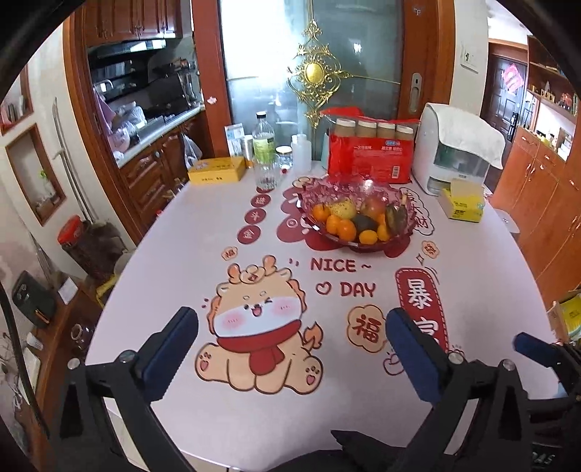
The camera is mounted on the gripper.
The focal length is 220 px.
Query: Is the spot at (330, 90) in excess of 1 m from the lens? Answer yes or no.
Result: no
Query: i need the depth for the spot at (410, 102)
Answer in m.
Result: Seen from the camera, the spot at (410, 102) lies at a depth of 0.567 m.
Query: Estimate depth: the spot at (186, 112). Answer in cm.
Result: The range from the camera to the spot at (186, 112) is 169.4 cm.
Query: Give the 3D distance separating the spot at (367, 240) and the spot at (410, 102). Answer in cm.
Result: The real-world distance between the spot at (367, 240) and the spot at (410, 102) is approximately 57.5 cm.
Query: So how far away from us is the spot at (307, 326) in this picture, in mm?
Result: The estimated depth of the spot at (307, 326) from the camera is 358 mm.
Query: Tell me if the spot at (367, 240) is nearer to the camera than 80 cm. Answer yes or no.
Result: yes
